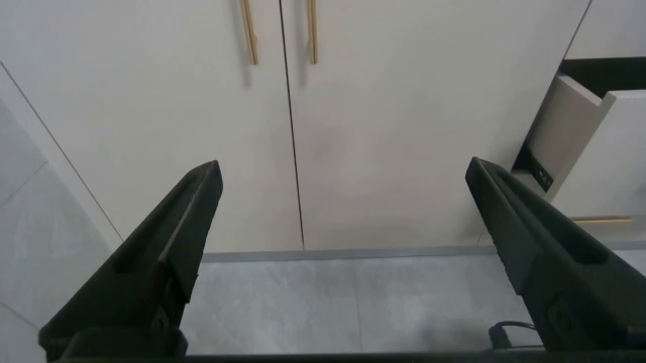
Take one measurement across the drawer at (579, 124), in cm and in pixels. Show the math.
Real size ~ 26.3 cm
Opposite edges: (579, 59), (579, 217)
Size in the image = 217 - 59 = 158 px
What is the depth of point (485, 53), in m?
0.459
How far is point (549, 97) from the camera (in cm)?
52.8
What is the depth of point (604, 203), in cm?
54.5
